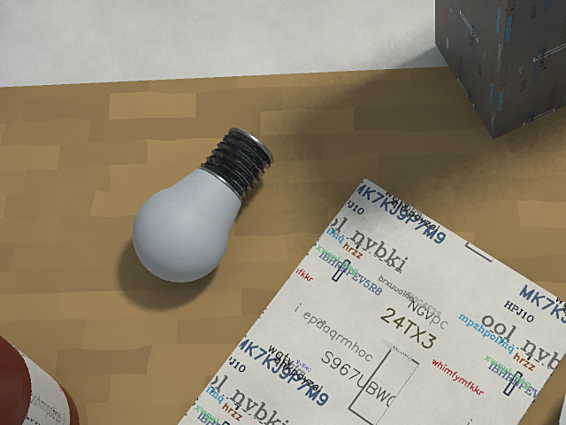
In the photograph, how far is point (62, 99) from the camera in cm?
57.8

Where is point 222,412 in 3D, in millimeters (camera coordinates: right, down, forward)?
(-26, 86, 497)

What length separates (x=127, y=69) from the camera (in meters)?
0.58

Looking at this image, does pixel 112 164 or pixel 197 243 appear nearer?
pixel 197 243

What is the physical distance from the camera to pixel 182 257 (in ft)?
1.64

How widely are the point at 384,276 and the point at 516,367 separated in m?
0.07

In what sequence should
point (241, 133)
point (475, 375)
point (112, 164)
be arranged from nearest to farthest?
point (475, 375) → point (241, 133) → point (112, 164)

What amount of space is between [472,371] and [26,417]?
185mm

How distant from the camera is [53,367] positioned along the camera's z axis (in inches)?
20.68

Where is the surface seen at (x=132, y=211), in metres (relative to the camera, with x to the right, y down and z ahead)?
(-0.072, -0.001, 0.550)

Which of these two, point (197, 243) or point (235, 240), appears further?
point (235, 240)

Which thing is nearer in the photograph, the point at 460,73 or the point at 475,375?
the point at 475,375

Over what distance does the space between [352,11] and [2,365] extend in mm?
254

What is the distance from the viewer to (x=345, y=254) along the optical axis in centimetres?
51.8

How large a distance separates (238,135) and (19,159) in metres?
0.12

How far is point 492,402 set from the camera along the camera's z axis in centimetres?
48.5

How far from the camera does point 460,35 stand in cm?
51.5

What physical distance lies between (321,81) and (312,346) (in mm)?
136

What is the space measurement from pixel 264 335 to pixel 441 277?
82 millimetres

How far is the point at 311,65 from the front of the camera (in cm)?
57.0

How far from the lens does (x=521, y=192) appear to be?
53.0 cm

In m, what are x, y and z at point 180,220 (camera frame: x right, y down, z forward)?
(-0.044, 0.004, 0.499)

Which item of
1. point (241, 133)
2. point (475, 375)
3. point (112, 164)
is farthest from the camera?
point (112, 164)
